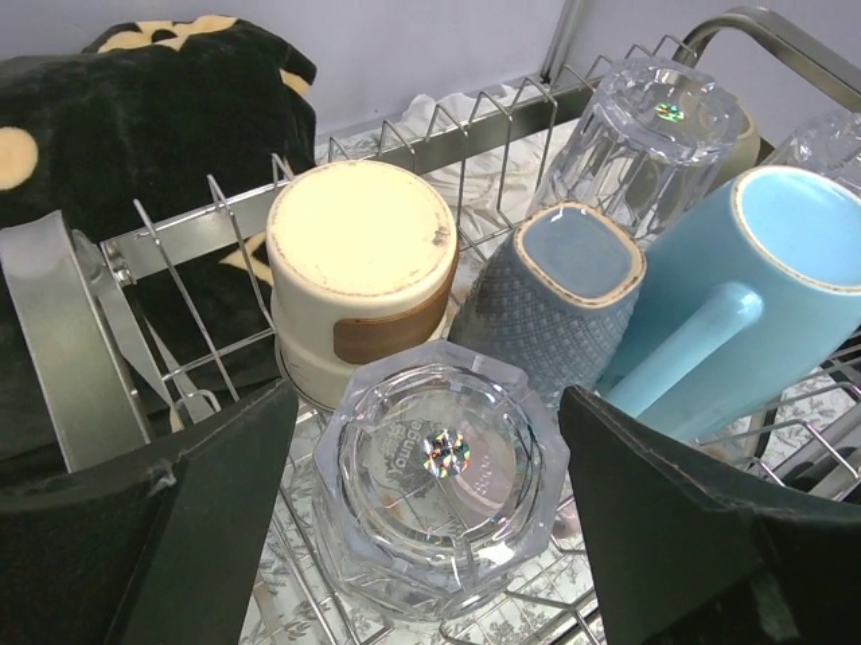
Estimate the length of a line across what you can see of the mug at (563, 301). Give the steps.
Real size ≈ 5.5 cm
Edges: (493, 255), (620, 339)
Size in pixels = √((620 - 493)² + (339 - 255)²) = 152 px
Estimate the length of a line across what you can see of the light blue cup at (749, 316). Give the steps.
Real size ≈ 7.2 cm
Edges: (667, 230), (804, 374)
Size in pixels = √((804 - 667)² + (374 - 230)²) = 199 px
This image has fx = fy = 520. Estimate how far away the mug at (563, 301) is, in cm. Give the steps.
Distance from the camera = focal length × real size / size in pixels = 520 × 5.5 / 152 = 18.8 cm
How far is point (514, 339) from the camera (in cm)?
18.9
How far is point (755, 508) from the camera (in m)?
0.065
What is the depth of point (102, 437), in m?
0.138
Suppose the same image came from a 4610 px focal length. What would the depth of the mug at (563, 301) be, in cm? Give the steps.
Distance from the camera = focal length × real size / size in pixels = 4610 × 5.5 / 152 = 166.8 cm
